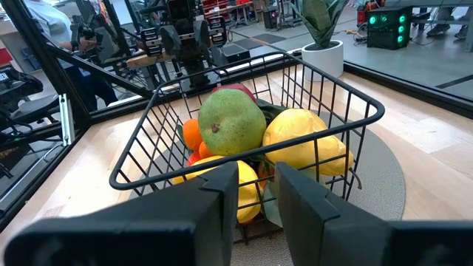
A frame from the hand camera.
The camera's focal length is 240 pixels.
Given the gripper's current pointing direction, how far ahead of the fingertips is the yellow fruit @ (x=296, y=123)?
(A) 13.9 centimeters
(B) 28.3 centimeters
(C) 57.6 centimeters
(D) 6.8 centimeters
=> A
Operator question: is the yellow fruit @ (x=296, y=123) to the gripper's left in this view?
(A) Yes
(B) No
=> B
